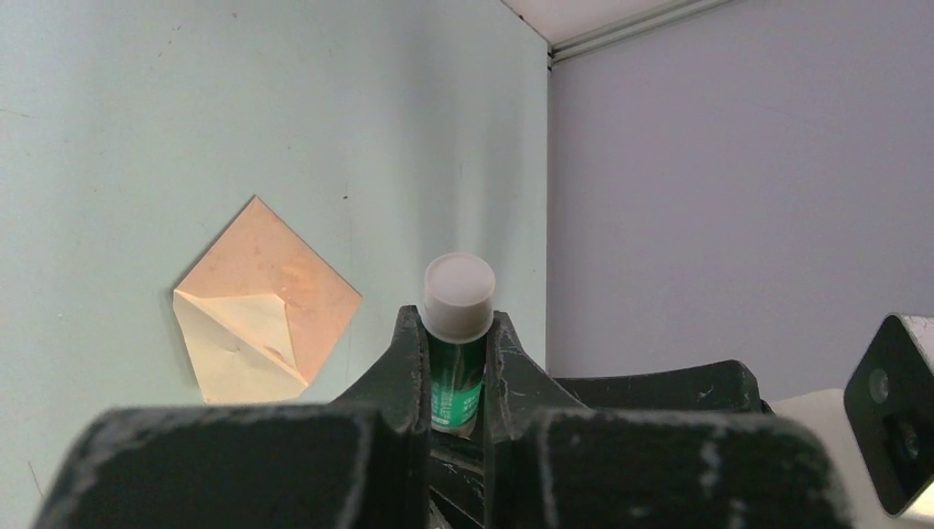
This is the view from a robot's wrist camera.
Teleop here, how wide is the paper so I can set the jaws in millimeters? Approximately 158 millimeters
I'm wondering how far the white cap seen at (458, 272) is from the green glue stick seen at (455, 311). In millimeters, please. Approximately 10 millimeters
which is nearer, the green glue stick or the paper The green glue stick
